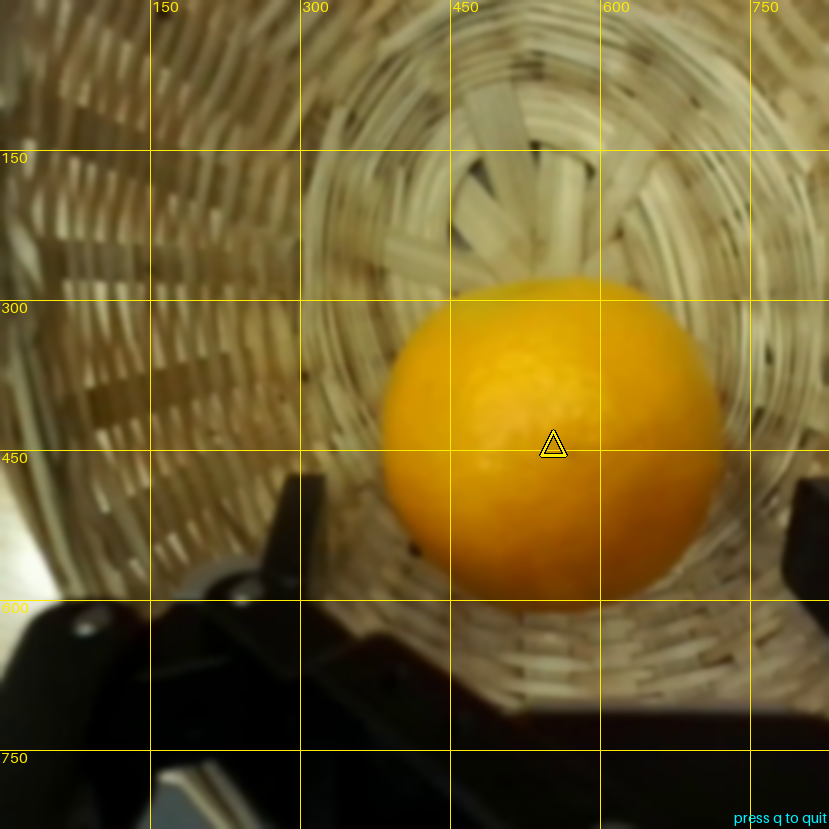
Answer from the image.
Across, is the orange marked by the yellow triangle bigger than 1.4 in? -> yes
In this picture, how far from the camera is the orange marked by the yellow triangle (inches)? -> 4.6 in
